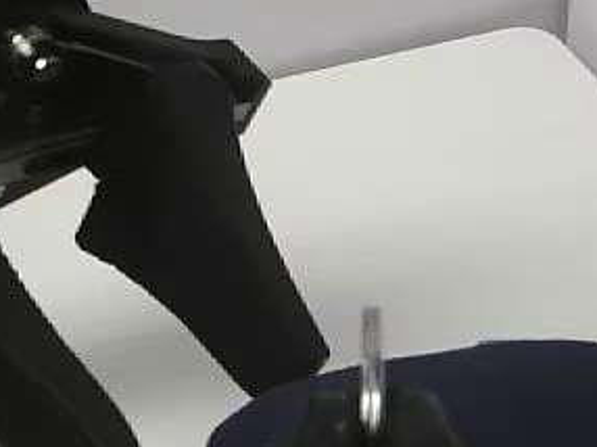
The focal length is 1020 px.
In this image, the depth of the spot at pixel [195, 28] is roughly 28.1 inches.
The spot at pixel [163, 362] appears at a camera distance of 20.9 inches.
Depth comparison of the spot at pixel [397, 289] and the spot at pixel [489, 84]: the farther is the spot at pixel [489, 84].
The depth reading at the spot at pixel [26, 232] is 25.0 inches.
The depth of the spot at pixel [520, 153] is 25.3 inches.
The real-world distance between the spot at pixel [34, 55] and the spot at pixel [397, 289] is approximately 13.6 inches.
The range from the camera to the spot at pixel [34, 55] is 9.3 inches.
